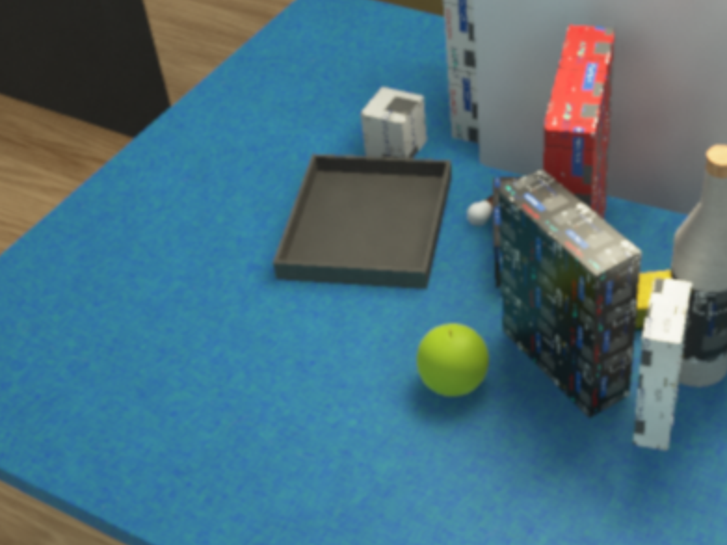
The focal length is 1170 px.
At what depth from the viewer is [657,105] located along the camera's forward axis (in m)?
1.420

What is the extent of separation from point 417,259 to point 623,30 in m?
0.382

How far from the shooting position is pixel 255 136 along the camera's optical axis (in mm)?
1728

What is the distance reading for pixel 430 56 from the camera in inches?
72.28

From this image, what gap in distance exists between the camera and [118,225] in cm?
161.2

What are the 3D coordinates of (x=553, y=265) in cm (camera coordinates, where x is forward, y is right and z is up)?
(120.7, 19.6, 0.8)

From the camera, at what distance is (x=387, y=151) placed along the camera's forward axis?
5.372 feet

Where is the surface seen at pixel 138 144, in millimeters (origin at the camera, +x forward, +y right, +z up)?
(1743, -329, 188)

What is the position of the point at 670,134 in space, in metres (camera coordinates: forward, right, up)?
(1.440, 0.382, 0.171)

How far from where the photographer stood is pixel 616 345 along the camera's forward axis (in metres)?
1.229

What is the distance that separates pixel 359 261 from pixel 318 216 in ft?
0.357

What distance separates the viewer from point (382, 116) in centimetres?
160.3

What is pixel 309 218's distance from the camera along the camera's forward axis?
1.578 meters

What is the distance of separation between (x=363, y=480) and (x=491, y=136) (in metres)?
0.548

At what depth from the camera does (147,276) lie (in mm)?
1533
